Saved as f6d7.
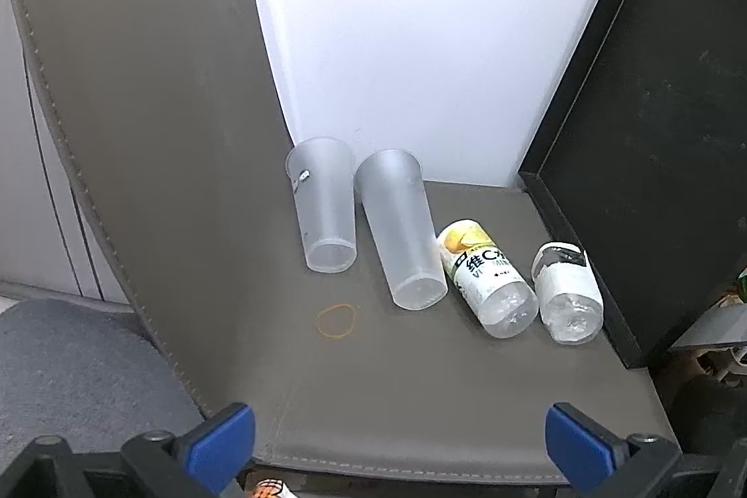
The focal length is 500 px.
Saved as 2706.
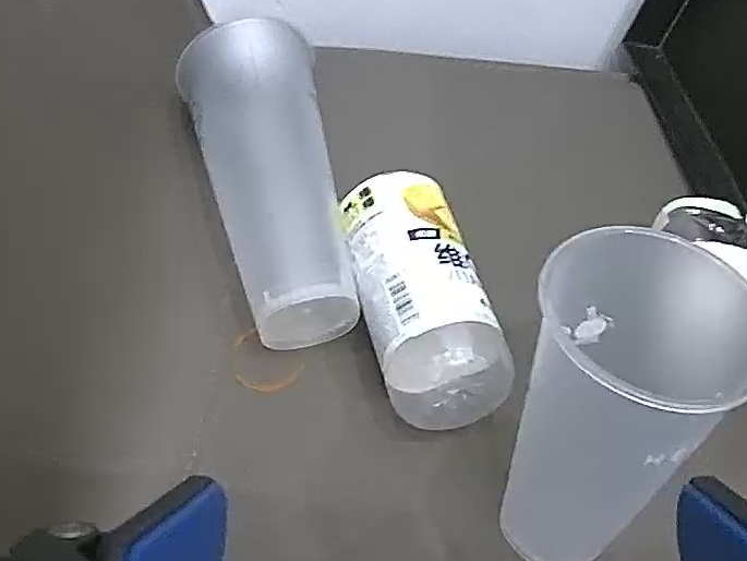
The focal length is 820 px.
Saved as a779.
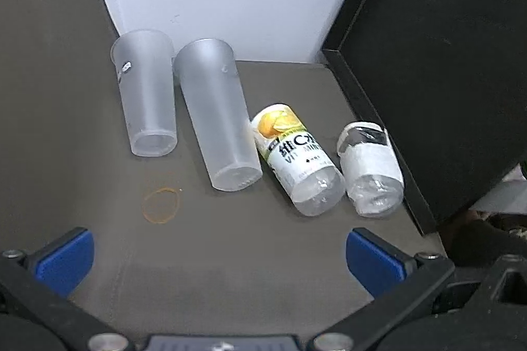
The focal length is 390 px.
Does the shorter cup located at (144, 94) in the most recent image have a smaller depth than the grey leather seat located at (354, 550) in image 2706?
no
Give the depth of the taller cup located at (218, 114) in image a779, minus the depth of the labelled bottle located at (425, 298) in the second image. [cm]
6.7 centimetres
